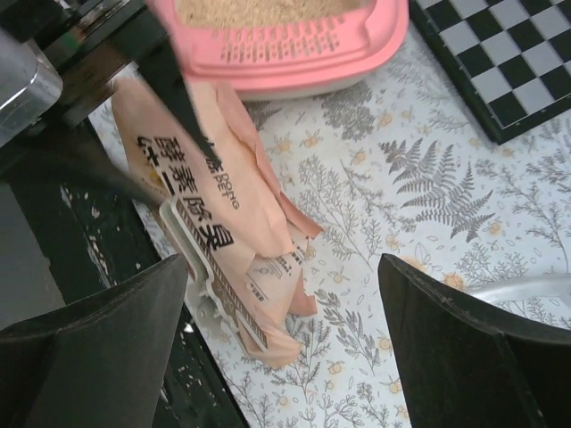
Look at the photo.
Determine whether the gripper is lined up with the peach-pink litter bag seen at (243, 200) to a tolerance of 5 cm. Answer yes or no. No.
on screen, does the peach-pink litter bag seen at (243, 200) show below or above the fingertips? Above.
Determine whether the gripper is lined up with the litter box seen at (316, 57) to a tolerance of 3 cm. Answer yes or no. No.
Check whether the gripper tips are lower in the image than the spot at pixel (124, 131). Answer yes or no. Yes.
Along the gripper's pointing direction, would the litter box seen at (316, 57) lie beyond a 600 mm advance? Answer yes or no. No.
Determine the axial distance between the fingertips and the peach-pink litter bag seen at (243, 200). Approx. 0.123 m.
